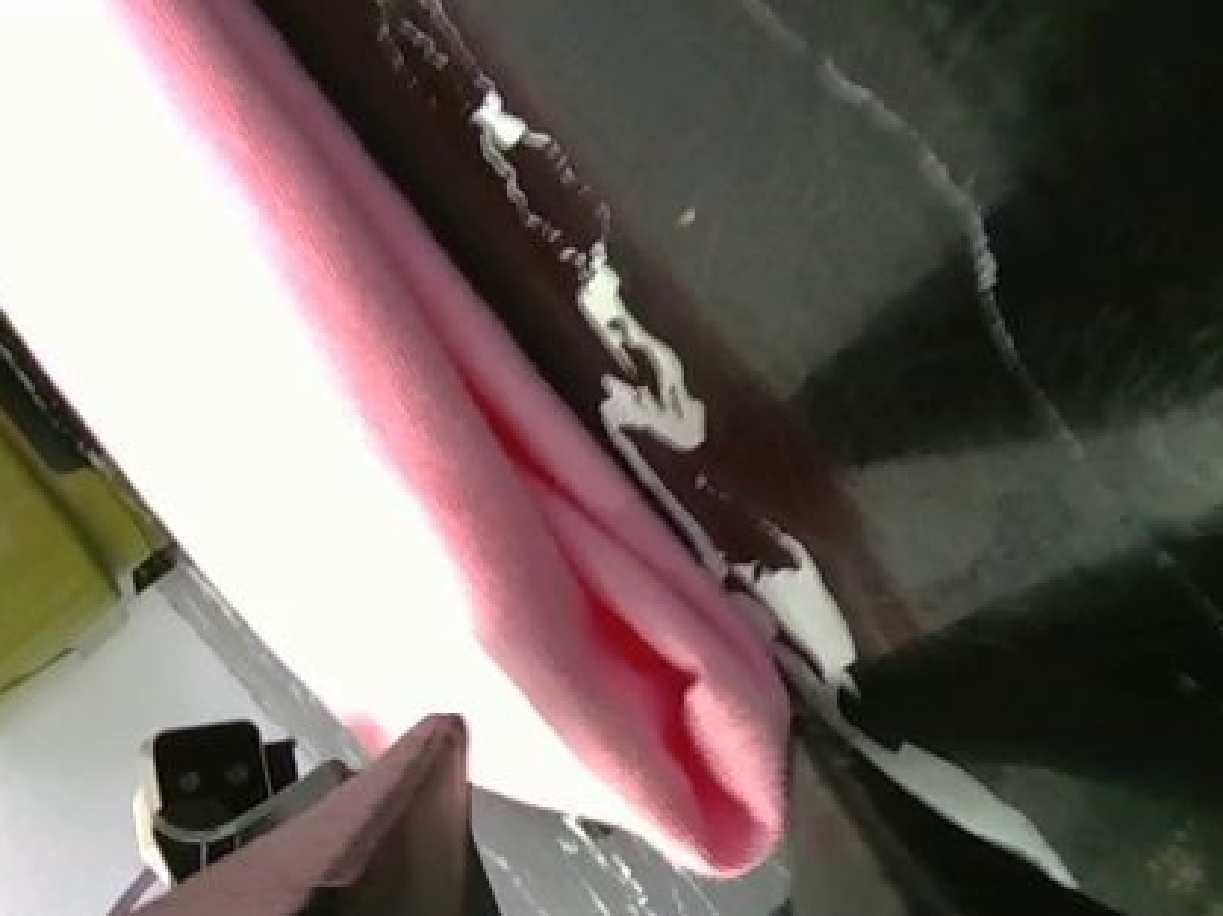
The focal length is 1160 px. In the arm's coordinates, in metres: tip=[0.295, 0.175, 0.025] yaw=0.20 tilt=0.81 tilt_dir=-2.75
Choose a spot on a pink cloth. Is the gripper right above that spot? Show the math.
Pink cloth: pixel (89, 128)
Where the gripper would land: (622, 746)
Error right in the picture ≈ -0.086 m
Error up in the picture ≈ 0.051 m
Picture right, in the arm's axes = (cos(yaw), sin(yaw)) = (cos(0.20), sin(0.20)) = (0.980, 0.199)
Picture up, in the arm's axes = (-sin(yaw), cos(yaw)) = (-0.199, 0.980)
Move = error right × picture right + error up × picture up = -0.086 × (0.980, 0.199) + 0.051 × (-0.199, 0.980) = (-0.094, 0.033) m
Goal = tip + move = (0.295, 0.175) + (-0.094, 0.033) = (0.201, 0.208) m
Length of the move = √((-0.094)² + 0.033²) = 0.100 m
Lined up (within 0.02 m)? 0.100 ≥ 0.02, so no
